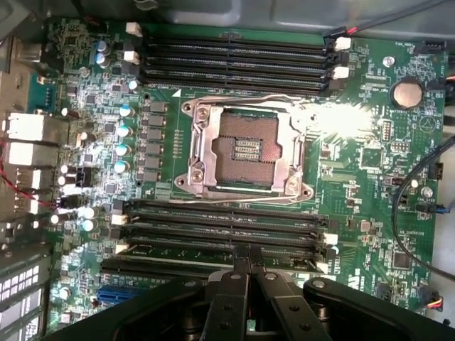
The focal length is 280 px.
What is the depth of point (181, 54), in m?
0.207
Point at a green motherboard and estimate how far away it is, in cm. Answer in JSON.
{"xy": [365, 142], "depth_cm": 20.5}
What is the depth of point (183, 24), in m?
0.212
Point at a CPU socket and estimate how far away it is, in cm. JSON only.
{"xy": [247, 150], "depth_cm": 20.7}
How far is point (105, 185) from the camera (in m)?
0.212
